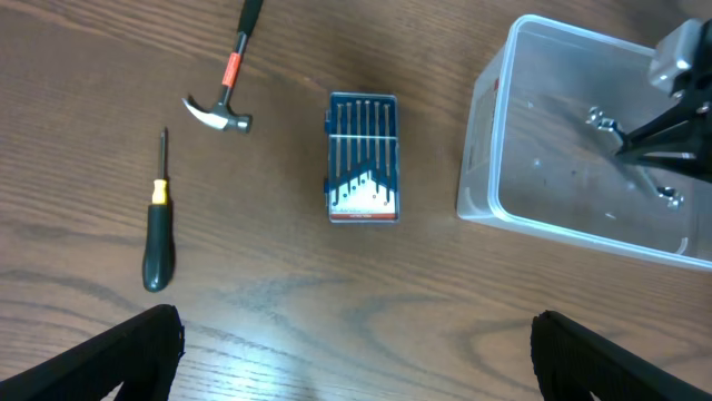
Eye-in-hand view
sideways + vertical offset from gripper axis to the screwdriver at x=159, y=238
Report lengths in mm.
Move 176 mm left and 98 mm down.

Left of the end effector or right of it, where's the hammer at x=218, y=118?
For the hammer at x=218, y=118, it's left.

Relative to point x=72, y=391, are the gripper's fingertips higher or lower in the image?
In the image, the gripper's fingertips appear higher than point x=72, y=391.

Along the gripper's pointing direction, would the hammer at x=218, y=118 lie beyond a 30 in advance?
No.

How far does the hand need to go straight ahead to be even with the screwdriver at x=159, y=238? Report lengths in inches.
Approx. 7.9 in.

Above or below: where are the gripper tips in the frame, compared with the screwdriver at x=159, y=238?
The gripper tips appear below the screwdriver at x=159, y=238 in the frame.

